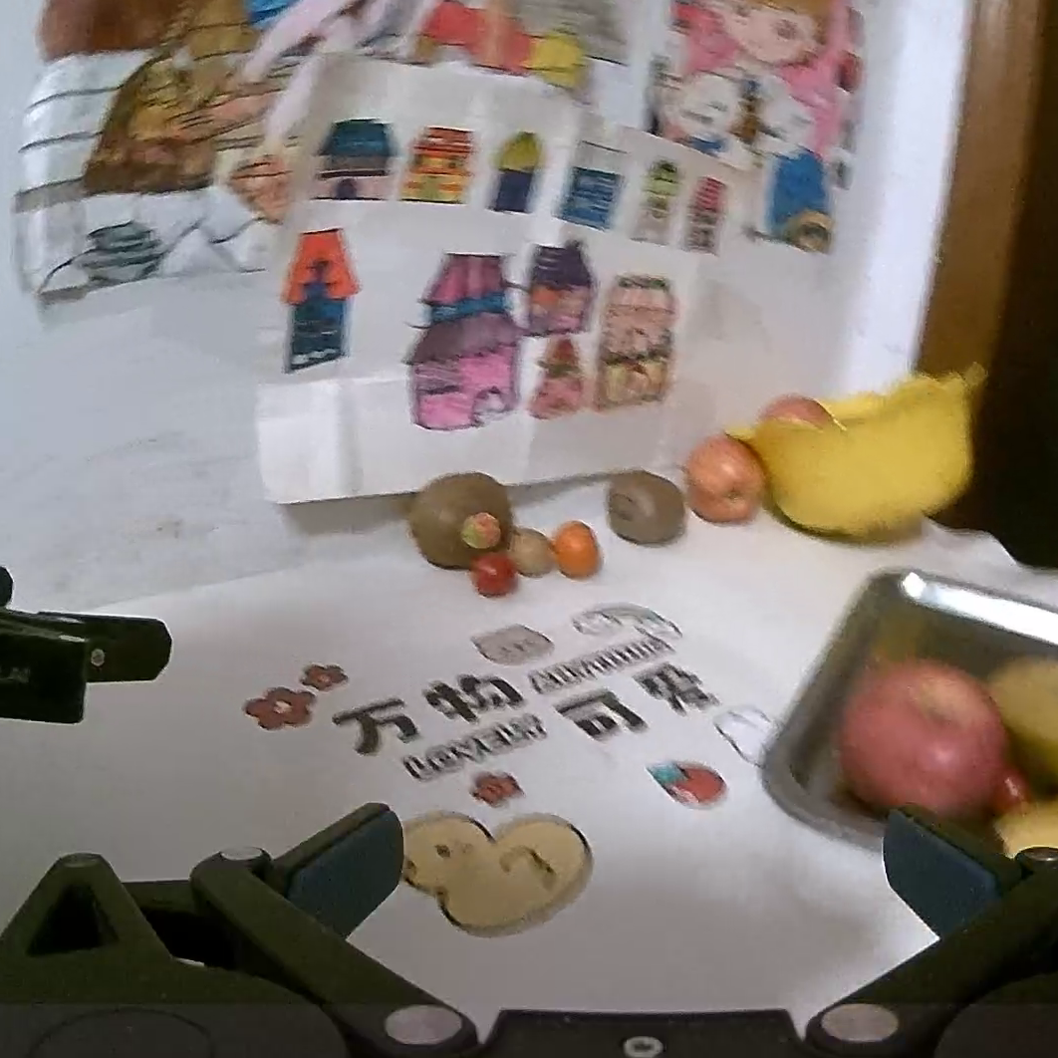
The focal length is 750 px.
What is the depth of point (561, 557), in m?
0.452
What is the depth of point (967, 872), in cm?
9.4
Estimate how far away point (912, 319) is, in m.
0.676
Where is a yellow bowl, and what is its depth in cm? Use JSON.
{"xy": [874, 463], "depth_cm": 51.6}
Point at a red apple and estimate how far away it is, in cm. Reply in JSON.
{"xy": [923, 749], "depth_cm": 27.0}
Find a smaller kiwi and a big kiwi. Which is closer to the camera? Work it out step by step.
Smaller kiwi: pixel (648, 506), depth ≈ 50.8 cm
Big kiwi: pixel (456, 517), depth ≈ 42.4 cm
Compare the depths: 42.4 < 50.8
Closer: big kiwi
